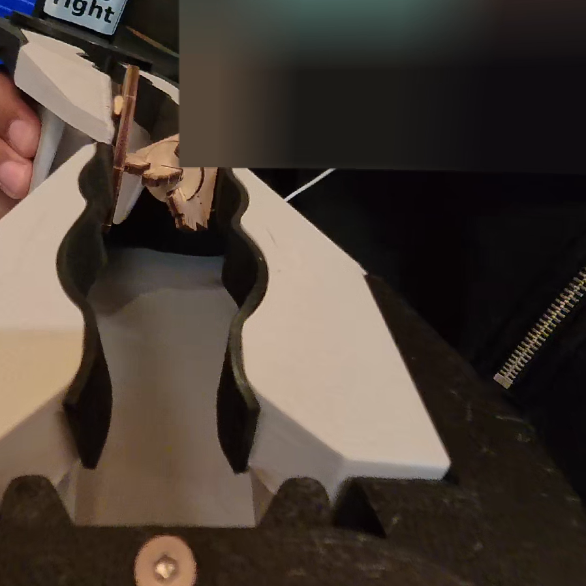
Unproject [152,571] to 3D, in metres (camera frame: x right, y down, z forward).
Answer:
(-0.015, 0.027, 0.054)

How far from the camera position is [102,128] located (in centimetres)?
13.4

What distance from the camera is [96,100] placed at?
140mm

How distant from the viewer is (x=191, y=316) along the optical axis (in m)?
0.341

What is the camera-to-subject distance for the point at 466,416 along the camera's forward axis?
0.079 meters

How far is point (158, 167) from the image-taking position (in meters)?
0.132

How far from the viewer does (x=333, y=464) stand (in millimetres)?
71

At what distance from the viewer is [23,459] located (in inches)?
2.47

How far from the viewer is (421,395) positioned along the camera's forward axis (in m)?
0.080

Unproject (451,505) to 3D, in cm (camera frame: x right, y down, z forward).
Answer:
(1.6, 2.3, 6.9)

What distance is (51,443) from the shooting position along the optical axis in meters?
0.066
